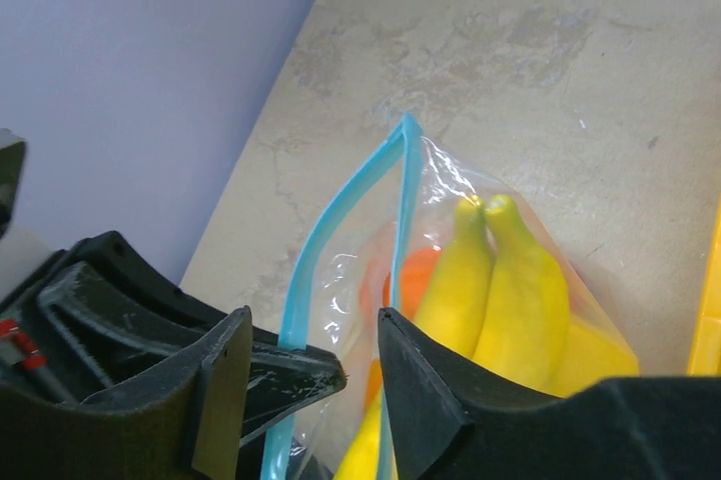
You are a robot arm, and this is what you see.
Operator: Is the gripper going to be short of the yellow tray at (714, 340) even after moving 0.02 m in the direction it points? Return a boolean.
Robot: True
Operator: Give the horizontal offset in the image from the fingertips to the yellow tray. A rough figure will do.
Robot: 0.21 m right
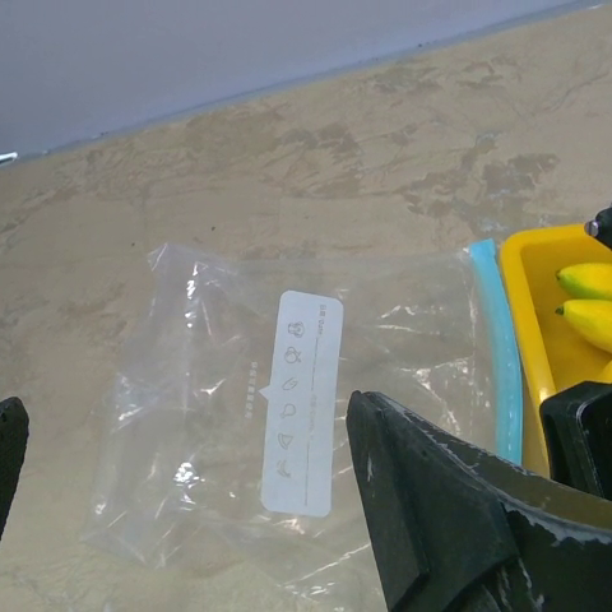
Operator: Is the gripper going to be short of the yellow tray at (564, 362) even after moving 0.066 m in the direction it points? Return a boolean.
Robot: True
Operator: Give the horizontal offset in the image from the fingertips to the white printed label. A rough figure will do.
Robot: 0.05 m right
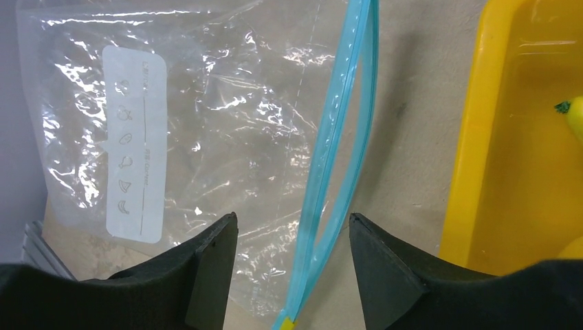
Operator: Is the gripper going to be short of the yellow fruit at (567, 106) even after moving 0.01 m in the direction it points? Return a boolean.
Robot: True
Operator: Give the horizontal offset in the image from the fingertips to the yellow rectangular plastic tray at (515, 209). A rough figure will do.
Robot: 0.13 m right
